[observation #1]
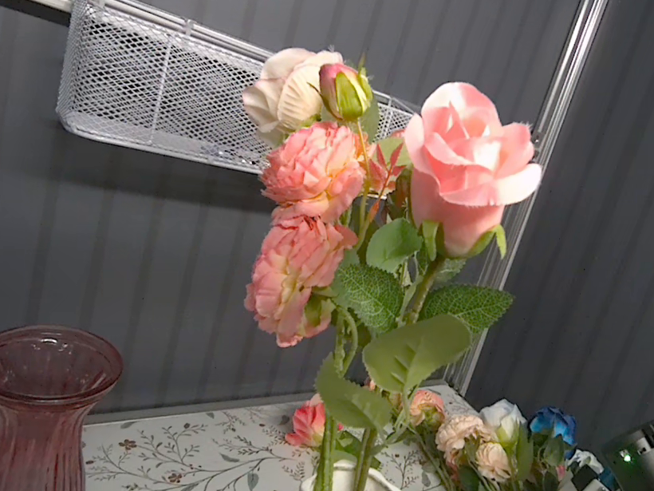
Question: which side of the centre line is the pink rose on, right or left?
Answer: right

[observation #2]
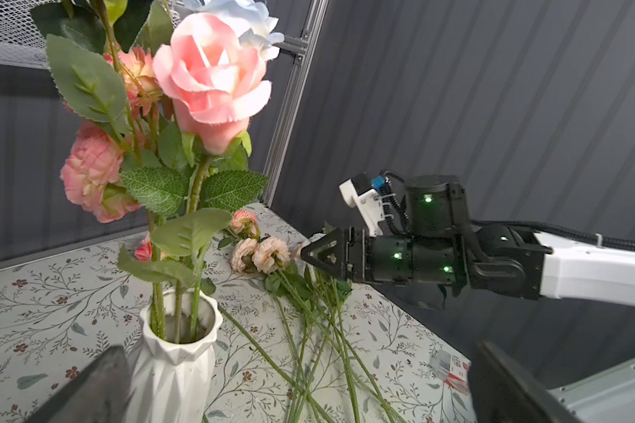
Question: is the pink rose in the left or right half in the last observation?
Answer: left

